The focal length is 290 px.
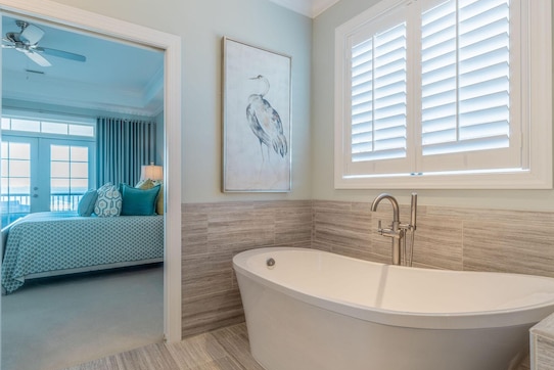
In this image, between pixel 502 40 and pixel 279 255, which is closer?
pixel 502 40

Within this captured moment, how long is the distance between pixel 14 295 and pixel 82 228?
84cm

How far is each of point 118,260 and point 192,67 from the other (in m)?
2.55

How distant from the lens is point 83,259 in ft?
10.4

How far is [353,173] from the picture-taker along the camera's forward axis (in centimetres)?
233

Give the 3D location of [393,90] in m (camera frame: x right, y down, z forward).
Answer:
(0.80, -0.65, 2.07)

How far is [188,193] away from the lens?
2.06m

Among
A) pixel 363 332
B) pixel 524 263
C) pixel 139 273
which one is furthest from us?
pixel 139 273

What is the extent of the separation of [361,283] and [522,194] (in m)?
0.98

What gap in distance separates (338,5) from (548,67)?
1.60m

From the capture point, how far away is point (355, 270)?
194cm

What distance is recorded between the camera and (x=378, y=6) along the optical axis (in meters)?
2.15

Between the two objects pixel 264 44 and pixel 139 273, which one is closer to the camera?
pixel 264 44

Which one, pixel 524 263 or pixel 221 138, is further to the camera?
pixel 221 138

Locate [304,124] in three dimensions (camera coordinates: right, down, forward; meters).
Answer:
(0.24, -0.56, 2.70)

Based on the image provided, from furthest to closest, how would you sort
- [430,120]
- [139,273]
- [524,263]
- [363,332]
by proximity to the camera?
[139,273], [430,120], [524,263], [363,332]

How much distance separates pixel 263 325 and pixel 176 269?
74 centimetres

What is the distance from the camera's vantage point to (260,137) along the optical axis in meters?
2.38

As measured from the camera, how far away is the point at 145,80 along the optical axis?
473 cm

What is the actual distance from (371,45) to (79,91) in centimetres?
481

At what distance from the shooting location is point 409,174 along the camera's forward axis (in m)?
1.98

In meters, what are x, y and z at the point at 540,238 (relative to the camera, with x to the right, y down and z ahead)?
(1.25, 0.26, 1.46)

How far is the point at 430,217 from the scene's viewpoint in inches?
73.6
